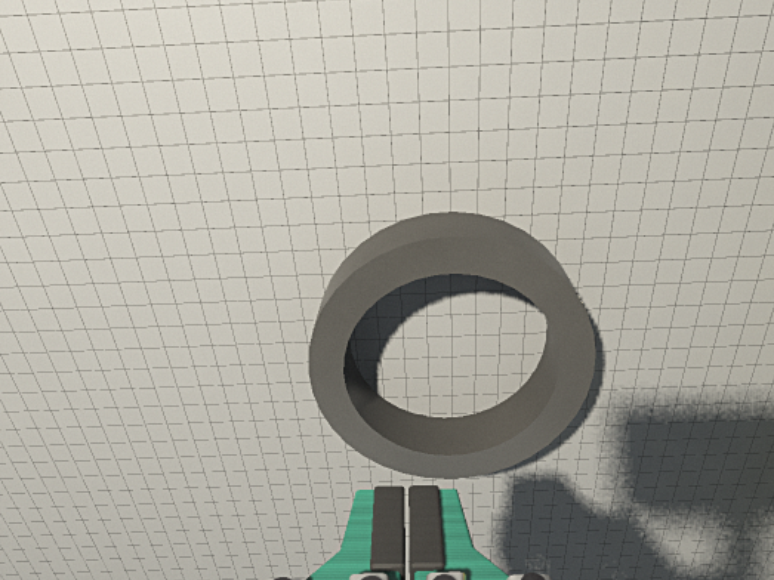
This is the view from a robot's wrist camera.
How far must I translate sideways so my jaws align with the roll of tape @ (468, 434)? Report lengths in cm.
About 2.5 cm right, I think.
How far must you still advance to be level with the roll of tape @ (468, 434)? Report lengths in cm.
About 9.5 cm along the axis.
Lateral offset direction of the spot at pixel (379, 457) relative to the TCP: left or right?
Left, that's it.
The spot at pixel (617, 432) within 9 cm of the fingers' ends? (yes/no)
no
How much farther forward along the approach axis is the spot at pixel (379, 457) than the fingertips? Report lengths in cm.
Around 8.4 cm to go.
